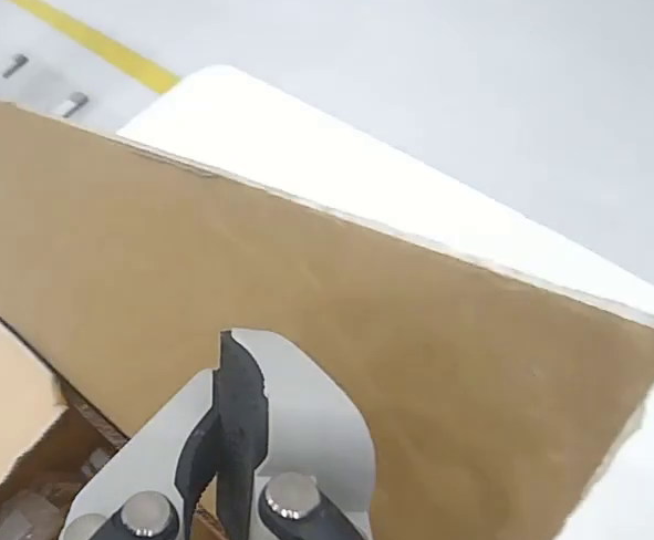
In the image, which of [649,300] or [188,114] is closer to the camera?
[649,300]

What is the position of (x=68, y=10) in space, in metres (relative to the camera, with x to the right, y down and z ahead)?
(-1.251, -1.262, 2.603)

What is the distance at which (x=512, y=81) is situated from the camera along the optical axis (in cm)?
150.9

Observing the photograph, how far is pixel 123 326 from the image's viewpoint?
20.2 centimetres

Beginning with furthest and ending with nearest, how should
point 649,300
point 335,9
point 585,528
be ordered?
point 335,9 > point 649,300 > point 585,528

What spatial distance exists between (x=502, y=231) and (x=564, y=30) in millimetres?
1375

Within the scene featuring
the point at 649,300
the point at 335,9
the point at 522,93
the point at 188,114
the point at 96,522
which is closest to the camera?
the point at 96,522

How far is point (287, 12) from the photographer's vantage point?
200.3 cm

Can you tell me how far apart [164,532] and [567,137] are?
1.431m

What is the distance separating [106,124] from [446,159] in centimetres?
120.1

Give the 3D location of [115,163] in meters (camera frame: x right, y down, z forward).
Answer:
(-0.078, -0.039, 0.193)

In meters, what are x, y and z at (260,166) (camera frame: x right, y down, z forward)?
(-0.069, -0.102, 0.552)

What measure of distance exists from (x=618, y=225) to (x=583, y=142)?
24.6 cm

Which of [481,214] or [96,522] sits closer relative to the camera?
[96,522]

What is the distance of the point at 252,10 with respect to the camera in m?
2.083

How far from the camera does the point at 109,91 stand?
6.644 feet

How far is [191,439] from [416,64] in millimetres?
1680

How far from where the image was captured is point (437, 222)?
1.472ft

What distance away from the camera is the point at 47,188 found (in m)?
0.226

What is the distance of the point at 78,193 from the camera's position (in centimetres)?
21.1

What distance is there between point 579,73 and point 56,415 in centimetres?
153.3

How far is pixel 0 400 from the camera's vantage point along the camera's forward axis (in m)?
0.239

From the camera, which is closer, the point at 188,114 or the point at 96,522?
the point at 96,522
